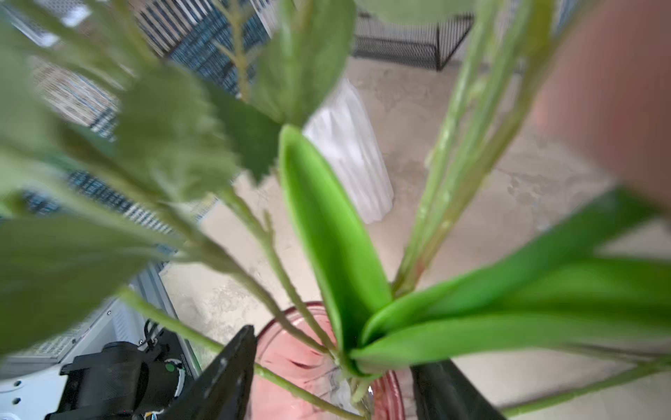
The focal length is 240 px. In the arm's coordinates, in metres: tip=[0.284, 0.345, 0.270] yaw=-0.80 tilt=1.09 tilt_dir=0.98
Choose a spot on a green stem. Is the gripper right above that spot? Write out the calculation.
Green stem: at (597, 387)
Where the gripper would land: (406, 361)
Gap right in the picture: about 0.175 m
Gap up in the picture: about -0.024 m
Picture right, in the arm's axes = (cos(yaw), sin(yaw)) = (cos(-0.80), sin(-0.80)) = (0.697, -0.717)
Picture up, in the arm's axes = (-sin(yaw), cos(yaw)) = (0.717, 0.697)
Move = gap right * picture right + gap up * picture up = 0.175 * (0.697, -0.717) + (-0.024) * (0.717, 0.697) = (0.105, -0.142) m
Goal = tip + move = (0.284, 0.345) + (0.105, -0.142) = (0.389, 0.203) m
Length of the move = sqrt(0.105^2 + (-0.142)^2) = 0.177 m
Lined up (within 0.02 m)? 0.177 >= 0.02, so no
